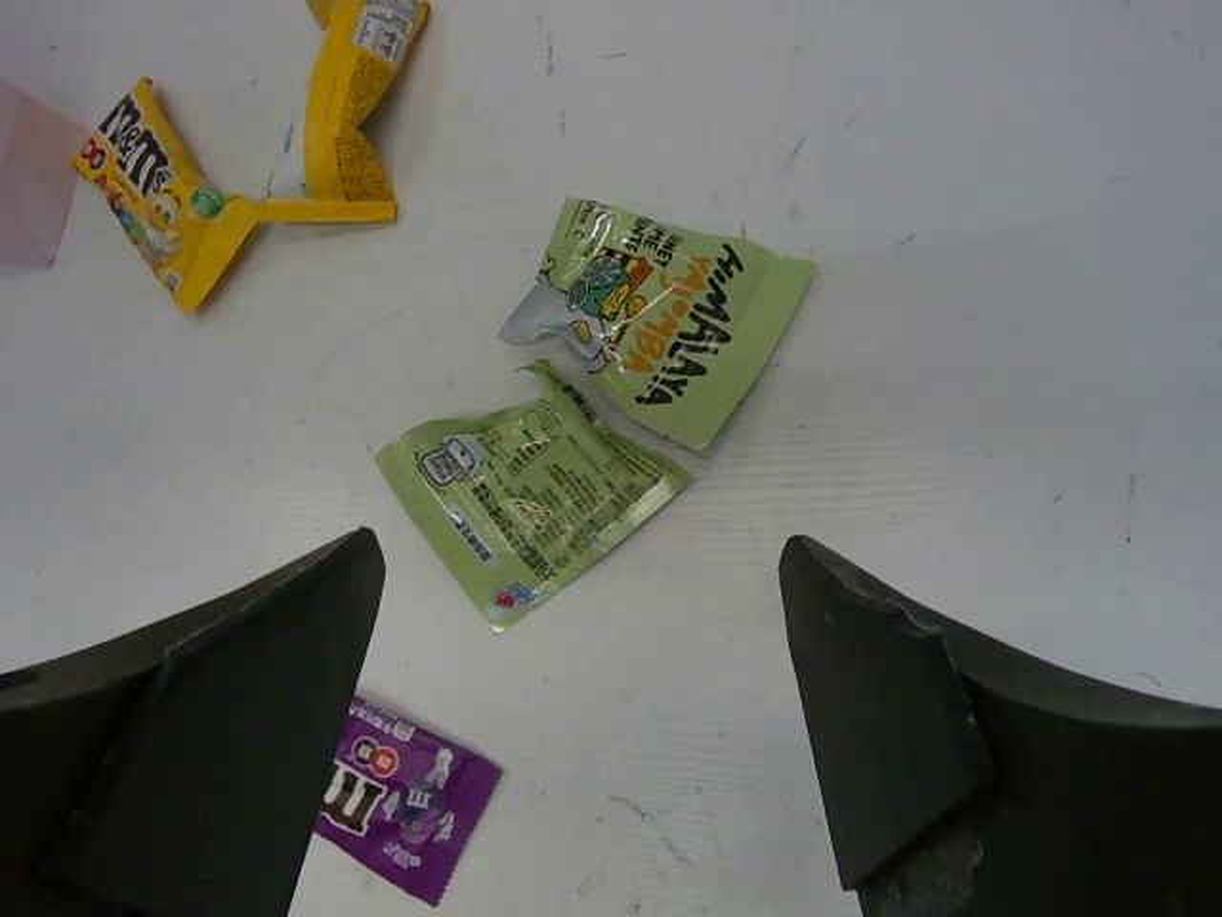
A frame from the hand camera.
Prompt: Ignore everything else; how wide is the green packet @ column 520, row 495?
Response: 8 centimetres wide.

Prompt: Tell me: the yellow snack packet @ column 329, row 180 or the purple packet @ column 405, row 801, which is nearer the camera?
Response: I'd say the purple packet.

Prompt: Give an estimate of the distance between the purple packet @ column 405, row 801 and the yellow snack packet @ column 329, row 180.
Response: Around 28 centimetres, point to point.

